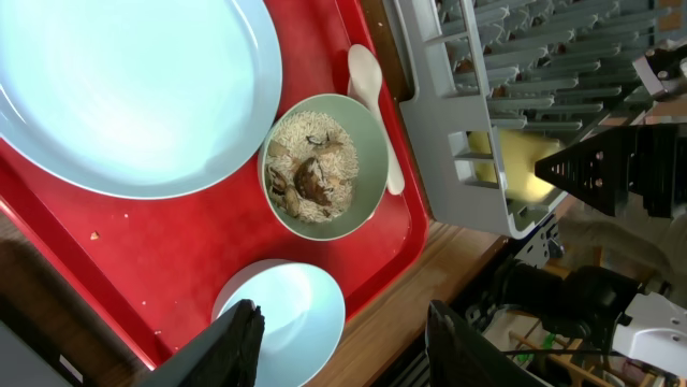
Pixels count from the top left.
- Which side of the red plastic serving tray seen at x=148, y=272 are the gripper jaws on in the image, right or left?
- right
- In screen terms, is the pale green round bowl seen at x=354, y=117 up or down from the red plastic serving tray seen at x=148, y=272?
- up
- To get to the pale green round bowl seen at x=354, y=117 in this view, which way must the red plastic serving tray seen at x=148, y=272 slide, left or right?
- right
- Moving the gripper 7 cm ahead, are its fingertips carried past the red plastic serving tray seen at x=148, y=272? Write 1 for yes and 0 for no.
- 0
